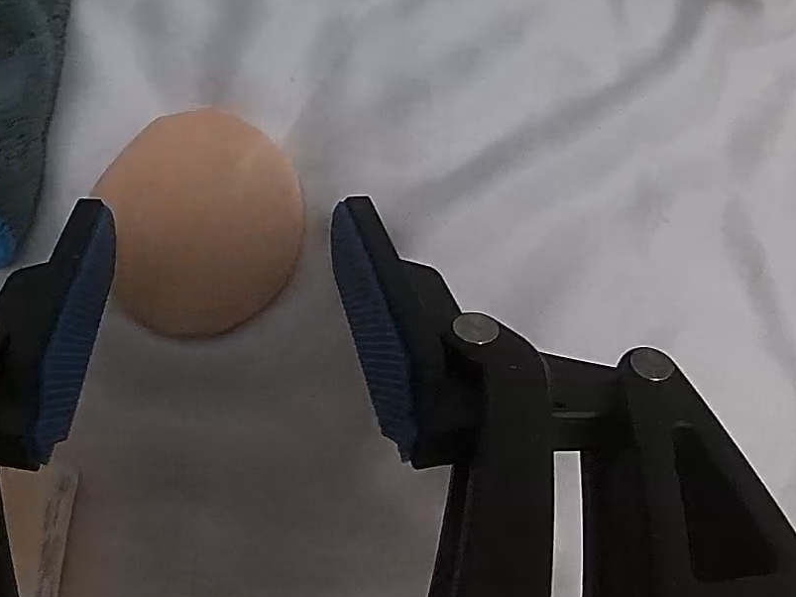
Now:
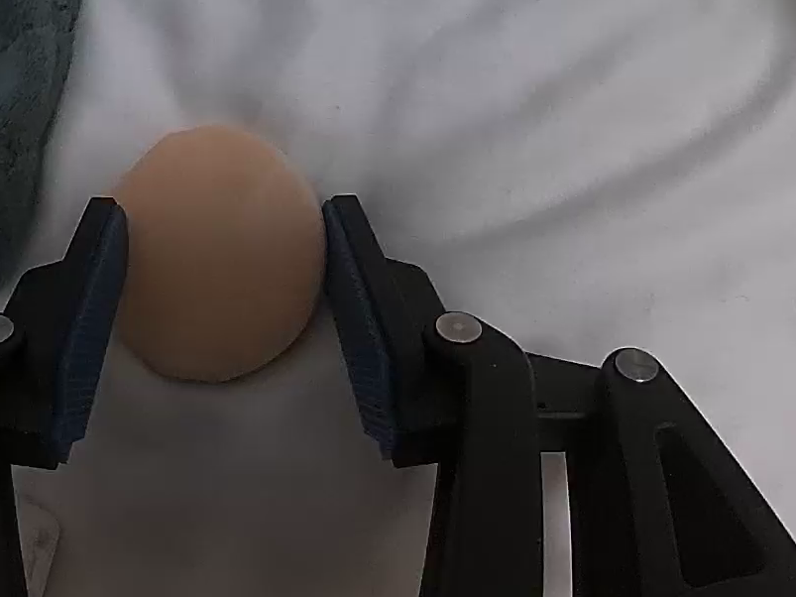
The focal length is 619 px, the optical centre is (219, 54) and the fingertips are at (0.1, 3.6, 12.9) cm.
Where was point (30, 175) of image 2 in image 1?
[39, 161]
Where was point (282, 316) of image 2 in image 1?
[267, 271]
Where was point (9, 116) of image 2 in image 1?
[20, 111]
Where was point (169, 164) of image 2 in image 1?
[157, 144]
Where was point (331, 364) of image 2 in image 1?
[313, 313]
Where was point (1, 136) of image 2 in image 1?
[15, 128]
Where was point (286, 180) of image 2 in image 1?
[268, 152]
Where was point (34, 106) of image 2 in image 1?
[39, 102]
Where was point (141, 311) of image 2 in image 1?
[139, 278]
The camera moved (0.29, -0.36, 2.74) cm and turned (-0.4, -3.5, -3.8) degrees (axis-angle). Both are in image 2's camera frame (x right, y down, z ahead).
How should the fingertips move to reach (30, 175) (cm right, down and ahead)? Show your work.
Same point in image 1: (39, 161)
Lens distortion: small
Corrected for the turn = (39, 161) rotated by (0.4, 3.5, 3.8) degrees = (73, 144)
Shift in x = 73 - 30 = 43 px
Pixels from centre = 73 - 219 = -146 px
Depth = (focal length * move right - pixels from centre * move ahead) / shift = (619 * 0.29 - (-146) * 2.74) / 43 = (179.51 - (-400.04)) / 43 = 579.55 / 43 = 13.5 cm
Right of the camera: about -4.3 cm
Down from the camera: about 2.8 cm
From the fingertips = (right, down, depth) - fingertips = (-4.3, 2.8, 13.5) - (0.1, 3.6, 12.9) = (-4.4, -0.8, 0.6) cm
Would the fingertips close on that exact spot? maybe
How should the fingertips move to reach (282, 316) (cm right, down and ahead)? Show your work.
Same point in image 1: (267, 271)
Lens distortion: too large to triangulate
Depth: about 11.2 cm
Right of the camera: about 1.2 cm
Down from the camera: about 5.1 cm
From the fingertips = (right, down, depth) - fingertips = (1.2, 5.1, 11.2) - (0.1, 3.6, 12.9) = (1.1, 1.5, -1.7) cm
Would the fingertips close on that exact spot? yes
